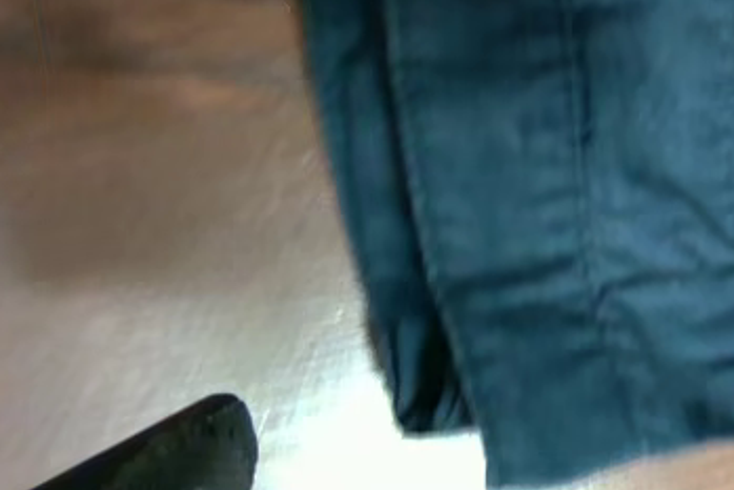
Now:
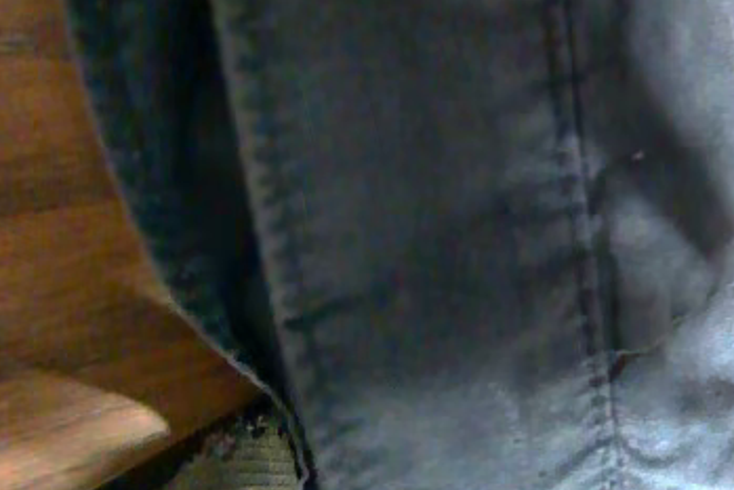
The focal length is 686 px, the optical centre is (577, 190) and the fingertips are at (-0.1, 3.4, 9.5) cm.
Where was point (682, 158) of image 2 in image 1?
[636, 12]
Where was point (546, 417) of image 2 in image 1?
[538, 157]
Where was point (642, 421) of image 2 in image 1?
[603, 178]
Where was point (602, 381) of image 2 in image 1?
[576, 143]
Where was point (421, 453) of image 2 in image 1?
[462, 155]
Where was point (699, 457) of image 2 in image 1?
[644, 221]
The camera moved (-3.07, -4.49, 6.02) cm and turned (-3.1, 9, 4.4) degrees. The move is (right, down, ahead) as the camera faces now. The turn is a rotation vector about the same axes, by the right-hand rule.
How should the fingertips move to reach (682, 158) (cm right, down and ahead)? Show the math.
In image 1: (636, 12)
Lens distortion: small
Without the rotation = (636, 12) rotated by (3.1, -9, -4.4) degrees = (513, -28)
Parallax in y = -28 - 158 = -186 px
Pixels from centre = -28 - 190 = -218 px
Depth = (focal length * move down - pixels from centre * move ahead) / parallax = (686 * (-4.49) - (-218) * 6.02) / (-186) = (-3080.14 - (-1312.36)) / (-186) = -1767.78 / (-186) = 9.5 cm
Right of the camera = (x - centre x) * depth / focal length = (682 - 577) * 9.5 / 686 = 1.5 cm
Down from the camera = (y - centre y) * depth / focal length = (158 - 190) * 9.5 / 686 = -0.4 cm
From the fingertips = (right, down, depth) - fingertips = (1.5, -0.4, 9.5) - (-0.1, 3.4, 9.5) = (1.6, -3.8, 0.0) cm
Between the fingers? no
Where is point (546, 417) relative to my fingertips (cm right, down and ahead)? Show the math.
In image 1: (538, 157)
Lens distortion: small
Without the rotation = (538, 157) rotated by (3.1, -9, -4.4) degrees = (424, 126)
Parallax in y = 126 - 417 = -291 px
Pixels from centre = 126 - 190 = -64 px
Depth = (focal length * move down - pixels from centre * move ahead) / parallax = (686 * (-4.49) - (-64) * 6.02) / (-291) = (-3080.14 - (-385.28)) / (-291) = -2694.86 / (-291) = 9.3 cm
Right of the camera = (x - centre x) * depth / focal length = (546 - 577) * 9.3 / 686 = -0.4 cm
Down from the camera = (y - centre y) * depth / focal length = (417 - 190) * 9.3 / 686 = 3.1 cm
From the fingertips = (right, down, depth) - fingertips = (-0.4, 3.1, 9.3) - (-0.1, 3.4, 9.5) = (-0.3, -0.3, -0.2) cm
Between the fingers? yes
